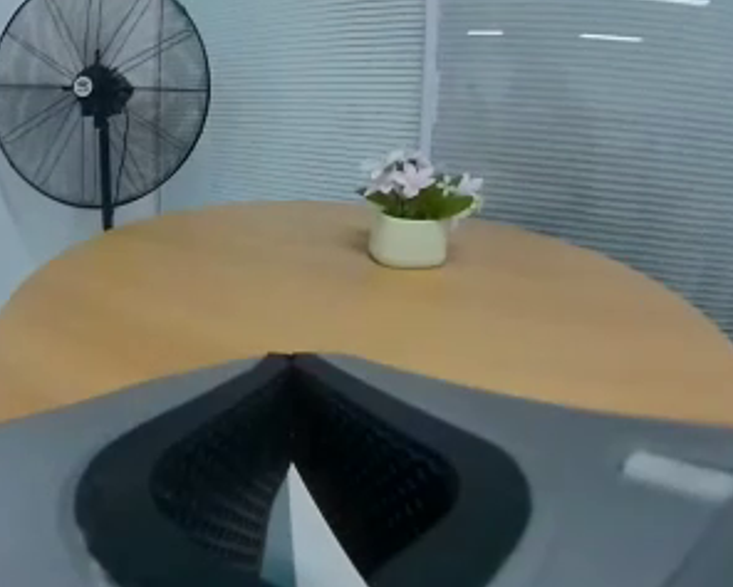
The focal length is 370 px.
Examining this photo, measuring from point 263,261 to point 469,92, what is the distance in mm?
754

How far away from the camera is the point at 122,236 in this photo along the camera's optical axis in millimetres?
559

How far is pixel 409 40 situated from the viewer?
2.935 ft

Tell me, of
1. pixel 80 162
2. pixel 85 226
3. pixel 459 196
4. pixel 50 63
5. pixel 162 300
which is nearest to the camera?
pixel 162 300

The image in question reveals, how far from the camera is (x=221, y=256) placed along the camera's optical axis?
552 mm

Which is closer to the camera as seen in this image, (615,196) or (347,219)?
(347,219)

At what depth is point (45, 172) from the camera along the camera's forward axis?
0.865 meters

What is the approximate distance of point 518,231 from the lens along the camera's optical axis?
34.04 inches

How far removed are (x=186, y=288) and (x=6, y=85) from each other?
3.259 ft

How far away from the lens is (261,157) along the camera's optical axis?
3.813ft

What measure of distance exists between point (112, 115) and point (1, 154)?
1.532 ft

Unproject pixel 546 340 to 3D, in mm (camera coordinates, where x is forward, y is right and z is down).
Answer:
(431, 201, 59)

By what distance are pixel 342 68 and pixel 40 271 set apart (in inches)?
37.70

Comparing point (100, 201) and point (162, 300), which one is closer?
point (162, 300)

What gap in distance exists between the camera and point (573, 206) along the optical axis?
0.970 metres

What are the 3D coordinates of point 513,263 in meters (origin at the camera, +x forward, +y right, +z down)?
(0.657, 0.256, -0.043)

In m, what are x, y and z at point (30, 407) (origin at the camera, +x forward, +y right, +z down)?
(0.223, -0.241, 0.106)

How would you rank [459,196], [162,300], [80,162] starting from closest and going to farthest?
[162,300], [459,196], [80,162]

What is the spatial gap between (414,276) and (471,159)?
0.582 metres

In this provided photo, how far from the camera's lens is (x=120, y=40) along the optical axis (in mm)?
819

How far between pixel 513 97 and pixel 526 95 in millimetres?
34

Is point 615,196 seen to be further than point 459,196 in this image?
Yes

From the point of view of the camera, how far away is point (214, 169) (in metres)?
1.235
